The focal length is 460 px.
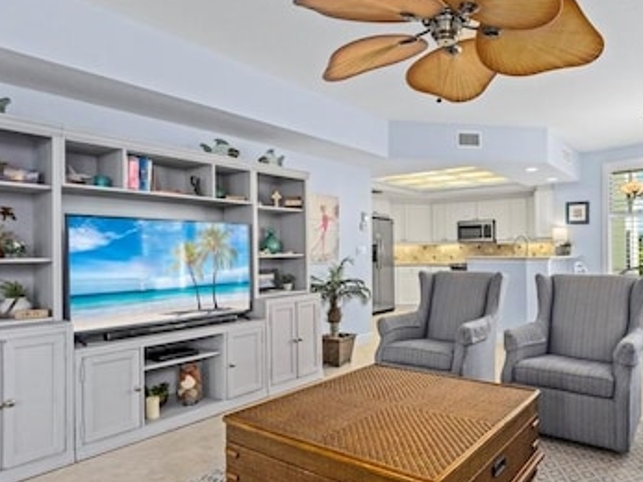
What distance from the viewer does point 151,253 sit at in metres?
3.48

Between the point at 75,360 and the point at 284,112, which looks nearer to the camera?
the point at 75,360

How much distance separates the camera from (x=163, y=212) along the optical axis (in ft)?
12.6

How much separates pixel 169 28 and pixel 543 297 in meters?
3.02

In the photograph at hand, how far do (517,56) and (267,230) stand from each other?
313 centimetres

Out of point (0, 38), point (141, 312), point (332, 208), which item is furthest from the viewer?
point (332, 208)

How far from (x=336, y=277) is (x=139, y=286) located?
197 centimetres

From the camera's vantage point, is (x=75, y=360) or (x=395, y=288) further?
(x=395, y=288)

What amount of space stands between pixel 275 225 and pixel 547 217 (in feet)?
14.5

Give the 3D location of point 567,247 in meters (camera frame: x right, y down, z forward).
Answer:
(3.63, 0.10, 6.16)

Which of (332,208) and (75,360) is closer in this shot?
(75,360)

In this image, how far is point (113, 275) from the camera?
326 centimetres

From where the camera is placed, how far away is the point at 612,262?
583 centimetres

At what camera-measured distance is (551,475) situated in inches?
84.1

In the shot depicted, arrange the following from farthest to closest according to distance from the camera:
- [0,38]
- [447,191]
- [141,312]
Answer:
[447,191] → [141,312] → [0,38]

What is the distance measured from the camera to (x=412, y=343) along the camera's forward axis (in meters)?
3.29

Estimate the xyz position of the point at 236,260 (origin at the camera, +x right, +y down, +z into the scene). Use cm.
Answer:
(-62, 16, 388)

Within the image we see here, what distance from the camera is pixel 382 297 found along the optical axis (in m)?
7.75

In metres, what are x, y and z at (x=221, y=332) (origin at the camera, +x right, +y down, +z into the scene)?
(-0.67, 0.67, 3.55)

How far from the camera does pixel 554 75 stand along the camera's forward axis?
346 centimetres

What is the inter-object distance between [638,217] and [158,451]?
608cm

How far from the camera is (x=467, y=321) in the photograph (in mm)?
3312

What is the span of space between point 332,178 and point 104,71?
2.65 metres
